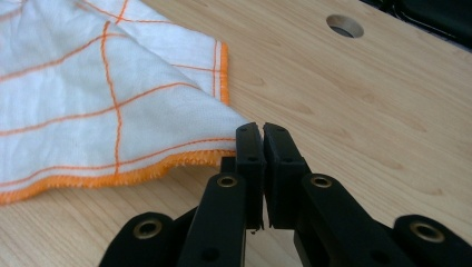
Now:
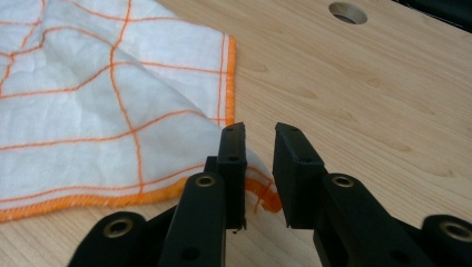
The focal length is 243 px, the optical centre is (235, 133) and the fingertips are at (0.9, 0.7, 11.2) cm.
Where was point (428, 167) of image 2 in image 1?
[418, 185]
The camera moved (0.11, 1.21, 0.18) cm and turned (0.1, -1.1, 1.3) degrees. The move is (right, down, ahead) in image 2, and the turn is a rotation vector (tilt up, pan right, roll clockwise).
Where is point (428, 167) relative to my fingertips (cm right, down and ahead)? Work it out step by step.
Same point in image 1: (418, 185)
Lens distortion: small
Without the rotation = (418, 185) rotated by (-0.1, 1.1, -1.3) degrees = (427, 182)
Parallax in y = 182 - 167 = 15 px
Pixels from centre = 182 - 133 = 49 px
Depth = (focal length · move down - pixels from centre · move ahead) / parallax = (243 · 1.21 - 49 · 0.18) / 15 = (294.03 - 8.82) / 15 = 285.21 / 15 = 19.0 cm
Right of the camera = (x - centre x) · depth / focal length = (428 - 235) · 19.0 / 243 = 15.1 cm
Down from the camera = (y - centre y) · depth / focal length = (167 - 133) · 19.0 / 243 = 2.7 cm
From the fingertips = (right, down, depth) - fingertips = (15.1, 2.7, 19.0) - (0.9, 0.7, 11.2) = (14.2, 2.0, 7.8) cm
Between the fingers? no
